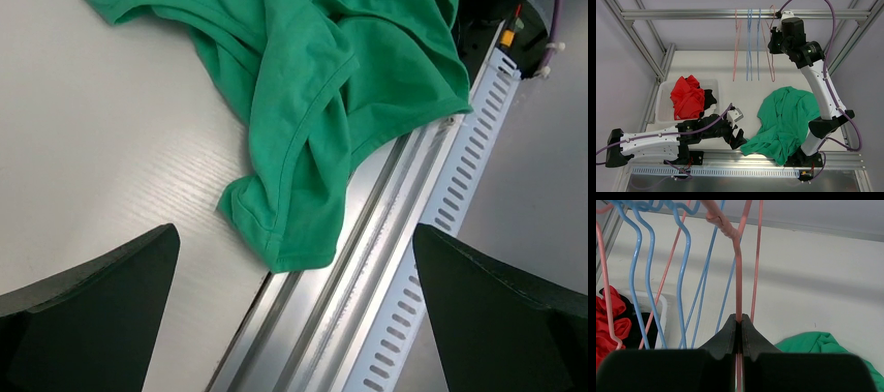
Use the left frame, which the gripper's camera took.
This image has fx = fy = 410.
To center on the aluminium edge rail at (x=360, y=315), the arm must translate right.
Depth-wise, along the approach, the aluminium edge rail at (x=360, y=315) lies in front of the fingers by 4.0 cm.
